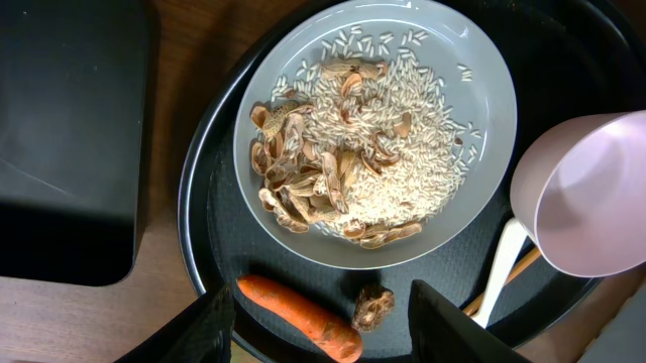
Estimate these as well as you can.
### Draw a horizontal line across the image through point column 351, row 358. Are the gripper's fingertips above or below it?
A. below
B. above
B. above

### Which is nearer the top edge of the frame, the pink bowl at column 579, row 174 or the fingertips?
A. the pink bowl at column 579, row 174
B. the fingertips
A. the pink bowl at column 579, row 174

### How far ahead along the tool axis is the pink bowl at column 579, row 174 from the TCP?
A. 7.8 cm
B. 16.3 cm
B. 16.3 cm

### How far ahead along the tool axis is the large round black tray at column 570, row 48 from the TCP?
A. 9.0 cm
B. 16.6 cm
B. 16.6 cm

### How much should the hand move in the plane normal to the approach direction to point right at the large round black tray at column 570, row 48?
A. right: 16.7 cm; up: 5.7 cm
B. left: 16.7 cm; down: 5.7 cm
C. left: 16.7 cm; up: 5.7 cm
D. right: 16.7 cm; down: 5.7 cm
A. right: 16.7 cm; up: 5.7 cm

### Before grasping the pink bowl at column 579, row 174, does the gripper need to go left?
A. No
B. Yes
A. No

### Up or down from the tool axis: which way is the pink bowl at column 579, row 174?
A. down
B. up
A. down

